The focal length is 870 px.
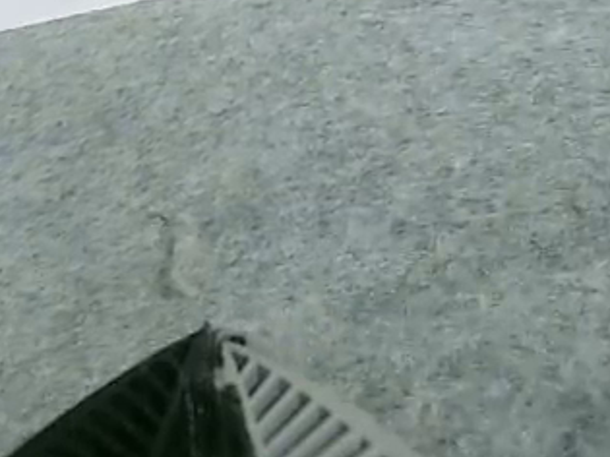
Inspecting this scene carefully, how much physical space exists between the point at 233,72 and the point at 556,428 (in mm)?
215

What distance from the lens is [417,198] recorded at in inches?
11.33

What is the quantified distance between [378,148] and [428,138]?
0.02 meters

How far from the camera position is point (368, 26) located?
374mm

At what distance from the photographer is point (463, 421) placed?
0.22 meters

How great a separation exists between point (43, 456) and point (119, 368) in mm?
165

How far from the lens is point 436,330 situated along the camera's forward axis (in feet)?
0.81

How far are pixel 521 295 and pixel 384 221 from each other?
54 mm

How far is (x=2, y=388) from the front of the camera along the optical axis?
268 mm

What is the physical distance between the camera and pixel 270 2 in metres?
0.41

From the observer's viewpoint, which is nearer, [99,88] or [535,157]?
[535,157]

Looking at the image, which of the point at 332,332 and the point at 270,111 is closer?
the point at 332,332

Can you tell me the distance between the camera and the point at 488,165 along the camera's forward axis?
0.29 metres

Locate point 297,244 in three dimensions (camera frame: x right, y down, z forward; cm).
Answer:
(-0.3, 0.5, 28.5)

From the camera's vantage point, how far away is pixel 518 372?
230mm

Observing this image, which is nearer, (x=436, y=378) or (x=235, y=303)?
(x=436, y=378)

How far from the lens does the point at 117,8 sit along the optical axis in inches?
17.40

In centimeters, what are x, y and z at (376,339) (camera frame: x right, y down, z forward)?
(2.0, 3.1, 24.9)

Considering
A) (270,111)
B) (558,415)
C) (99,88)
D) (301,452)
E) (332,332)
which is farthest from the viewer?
(99,88)

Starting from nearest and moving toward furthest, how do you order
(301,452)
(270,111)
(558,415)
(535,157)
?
(301,452) < (558,415) < (535,157) < (270,111)

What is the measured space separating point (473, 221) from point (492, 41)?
101mm

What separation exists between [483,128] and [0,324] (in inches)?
7.02

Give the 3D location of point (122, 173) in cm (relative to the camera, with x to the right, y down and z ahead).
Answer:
(-7.1, -2.2, 33.8)
